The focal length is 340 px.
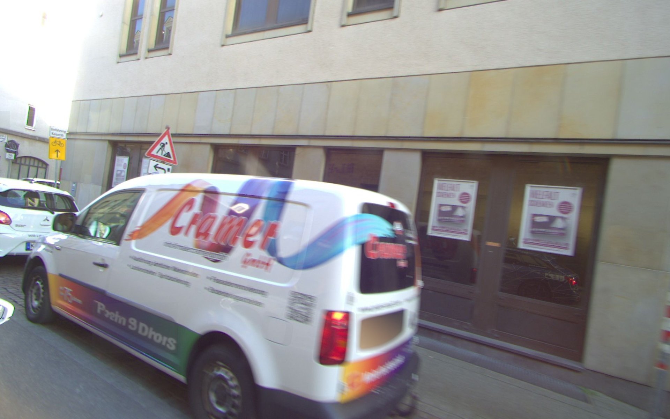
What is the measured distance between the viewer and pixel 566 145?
14.7 ft

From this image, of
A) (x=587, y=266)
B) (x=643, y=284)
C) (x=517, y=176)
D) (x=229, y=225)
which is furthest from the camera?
(x=517, y=176)

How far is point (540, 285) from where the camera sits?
4644 mm

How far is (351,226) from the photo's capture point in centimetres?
216

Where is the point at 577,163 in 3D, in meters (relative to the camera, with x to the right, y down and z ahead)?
(3.16, -0.69, 4.52)

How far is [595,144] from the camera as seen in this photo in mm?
4327

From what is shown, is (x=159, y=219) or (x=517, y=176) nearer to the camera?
(x=159, y=219)

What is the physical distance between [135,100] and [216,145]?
3.41 meters

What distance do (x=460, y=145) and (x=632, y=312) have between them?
289 centimetres

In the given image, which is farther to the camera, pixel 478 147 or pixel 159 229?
pixel 478 147

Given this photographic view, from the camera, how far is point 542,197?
474 centimetres

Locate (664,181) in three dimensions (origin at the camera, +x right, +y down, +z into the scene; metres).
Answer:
(3.83, -0.42, 4.02)

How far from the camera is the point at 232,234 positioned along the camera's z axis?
2489 millimetres

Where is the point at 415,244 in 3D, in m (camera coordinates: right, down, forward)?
(0.63, 0.20, 2.78)

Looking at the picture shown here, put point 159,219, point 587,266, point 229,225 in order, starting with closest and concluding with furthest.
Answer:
point 229,225
point 159,219
point 587,266

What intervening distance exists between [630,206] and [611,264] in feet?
2.32

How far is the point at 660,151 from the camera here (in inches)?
159

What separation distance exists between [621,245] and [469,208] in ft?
5.97

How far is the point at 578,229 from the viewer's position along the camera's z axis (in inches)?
173

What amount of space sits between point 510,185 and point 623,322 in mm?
2056

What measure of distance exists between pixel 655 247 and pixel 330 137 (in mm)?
4744

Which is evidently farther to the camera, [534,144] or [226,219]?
[534,144]

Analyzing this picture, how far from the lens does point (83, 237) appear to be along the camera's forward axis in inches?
137
